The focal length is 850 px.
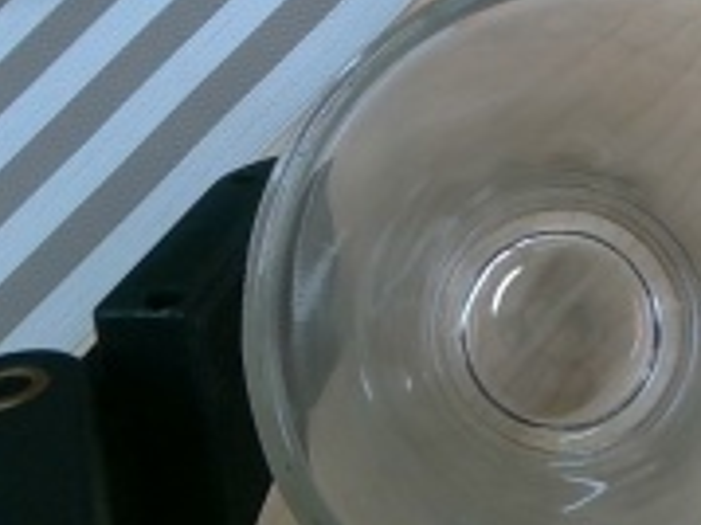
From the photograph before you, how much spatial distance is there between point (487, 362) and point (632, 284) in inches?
1.34

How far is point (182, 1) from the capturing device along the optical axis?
23.0 centimetres

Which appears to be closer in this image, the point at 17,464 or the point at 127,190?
the point at 17,464

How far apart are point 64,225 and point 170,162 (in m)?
0.031

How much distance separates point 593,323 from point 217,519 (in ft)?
0.358

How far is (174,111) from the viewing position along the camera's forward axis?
227 millimetres

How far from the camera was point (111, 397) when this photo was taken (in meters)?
0.079

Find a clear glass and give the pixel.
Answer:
(624, 311)

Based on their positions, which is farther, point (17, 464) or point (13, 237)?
point (13, 237)

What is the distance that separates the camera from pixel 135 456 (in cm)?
8.1

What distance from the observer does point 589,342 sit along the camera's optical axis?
0.171m

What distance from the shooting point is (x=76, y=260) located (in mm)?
230

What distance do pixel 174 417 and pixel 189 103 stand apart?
0.159m

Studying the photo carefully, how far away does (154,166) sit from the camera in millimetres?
227

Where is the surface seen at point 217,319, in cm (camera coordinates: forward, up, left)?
(7.9, -0.5, 1.1)

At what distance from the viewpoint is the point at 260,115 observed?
0.222 metres

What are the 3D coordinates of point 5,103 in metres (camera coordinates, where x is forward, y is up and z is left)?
(0.238, 0.042, 0.088)
